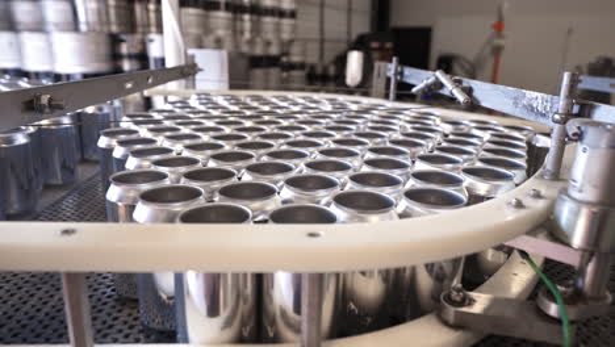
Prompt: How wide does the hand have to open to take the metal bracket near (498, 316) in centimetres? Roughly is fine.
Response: 3 centimetres

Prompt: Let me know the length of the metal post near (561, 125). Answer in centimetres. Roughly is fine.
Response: 10 centimetres

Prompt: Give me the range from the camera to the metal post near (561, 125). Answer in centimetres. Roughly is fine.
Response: 52 centimetres

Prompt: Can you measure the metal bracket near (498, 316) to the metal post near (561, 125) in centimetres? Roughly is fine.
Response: 19 centimetres

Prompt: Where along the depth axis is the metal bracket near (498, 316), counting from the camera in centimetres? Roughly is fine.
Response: 46 centimetres

